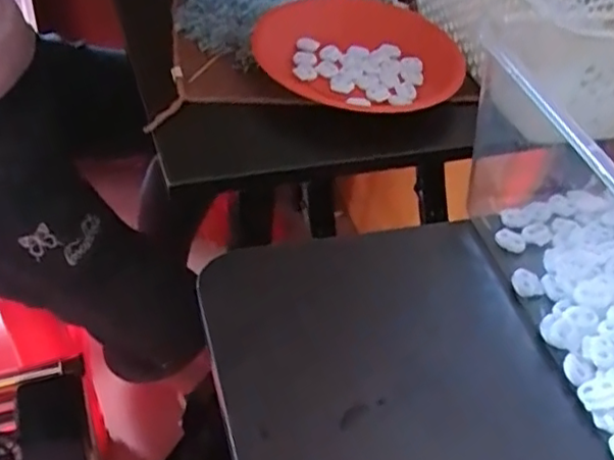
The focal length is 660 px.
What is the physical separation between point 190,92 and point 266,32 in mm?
101

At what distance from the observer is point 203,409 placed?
917 mm

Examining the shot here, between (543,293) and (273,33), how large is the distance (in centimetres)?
38.7

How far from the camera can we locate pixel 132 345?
877 mm

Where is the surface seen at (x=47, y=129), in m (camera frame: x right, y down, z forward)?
(-0.359, -0.140, 0.924)

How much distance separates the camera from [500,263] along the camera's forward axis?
0.464m

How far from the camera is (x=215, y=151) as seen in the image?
25.24 inches

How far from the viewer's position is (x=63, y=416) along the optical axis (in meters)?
0.888

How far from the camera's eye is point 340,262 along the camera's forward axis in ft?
1.436

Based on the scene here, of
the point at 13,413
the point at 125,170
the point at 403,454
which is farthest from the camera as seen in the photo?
the point at 125,170

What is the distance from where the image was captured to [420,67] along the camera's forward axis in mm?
662

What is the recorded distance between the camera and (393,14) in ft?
2.317

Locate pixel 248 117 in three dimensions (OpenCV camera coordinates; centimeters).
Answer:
(-5.2, -10.1, 59.3)

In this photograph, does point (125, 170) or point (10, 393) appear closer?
point (10, 393)

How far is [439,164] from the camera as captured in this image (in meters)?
0.703

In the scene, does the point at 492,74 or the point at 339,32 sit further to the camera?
the point at 339,32

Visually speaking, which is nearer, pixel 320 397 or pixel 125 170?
pixel 320 397

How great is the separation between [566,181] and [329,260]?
0.766ft

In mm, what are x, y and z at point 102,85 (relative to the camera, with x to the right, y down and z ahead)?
(-271, -192, 882)

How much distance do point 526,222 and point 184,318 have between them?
49.9cm

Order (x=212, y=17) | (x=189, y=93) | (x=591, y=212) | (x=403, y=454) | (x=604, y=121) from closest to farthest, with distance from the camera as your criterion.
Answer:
(x=403, y=454) → (x=591, y=212) → (x=604, y=121) → (x=189, y=93) → (x=212, y=17)

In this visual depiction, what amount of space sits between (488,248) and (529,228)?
0.044 m

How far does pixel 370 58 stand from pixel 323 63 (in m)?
0.049
